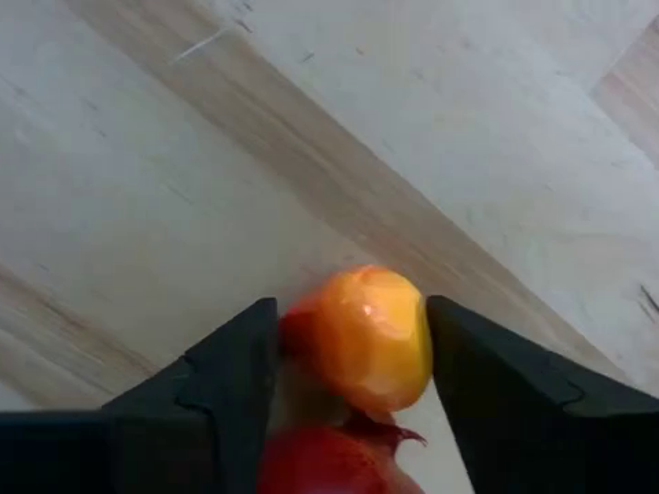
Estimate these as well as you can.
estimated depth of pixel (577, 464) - 5.7 cm
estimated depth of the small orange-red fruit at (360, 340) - 8.9 cm
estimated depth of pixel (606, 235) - 11.6 cm
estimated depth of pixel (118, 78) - 9.6 cm
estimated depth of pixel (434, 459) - 12.1 cm
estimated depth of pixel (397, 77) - 10.3 cm
